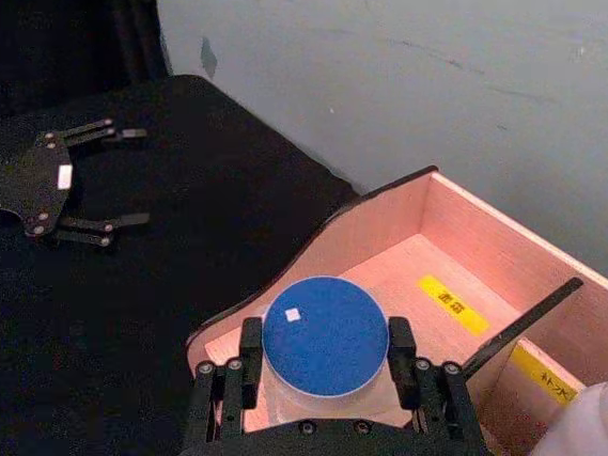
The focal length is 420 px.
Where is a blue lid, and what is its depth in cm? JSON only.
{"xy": [325, 334], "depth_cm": 15.2}
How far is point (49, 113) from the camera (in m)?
0.684
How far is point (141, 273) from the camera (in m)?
0.401
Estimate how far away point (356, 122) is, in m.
0.457
